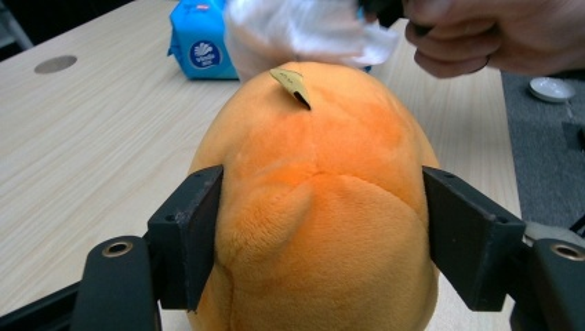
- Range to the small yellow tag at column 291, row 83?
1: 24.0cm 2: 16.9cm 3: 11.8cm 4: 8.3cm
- 4
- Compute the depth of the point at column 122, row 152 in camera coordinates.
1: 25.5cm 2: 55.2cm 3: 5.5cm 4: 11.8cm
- 1
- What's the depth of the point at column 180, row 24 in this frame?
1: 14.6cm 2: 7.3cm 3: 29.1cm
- 3
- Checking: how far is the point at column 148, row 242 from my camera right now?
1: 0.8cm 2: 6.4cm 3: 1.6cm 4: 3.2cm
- 2
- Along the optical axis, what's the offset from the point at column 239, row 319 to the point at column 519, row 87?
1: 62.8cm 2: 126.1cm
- 2
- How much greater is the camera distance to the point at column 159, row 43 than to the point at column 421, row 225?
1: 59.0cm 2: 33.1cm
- 2
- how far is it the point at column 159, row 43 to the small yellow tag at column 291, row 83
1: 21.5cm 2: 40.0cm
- 2
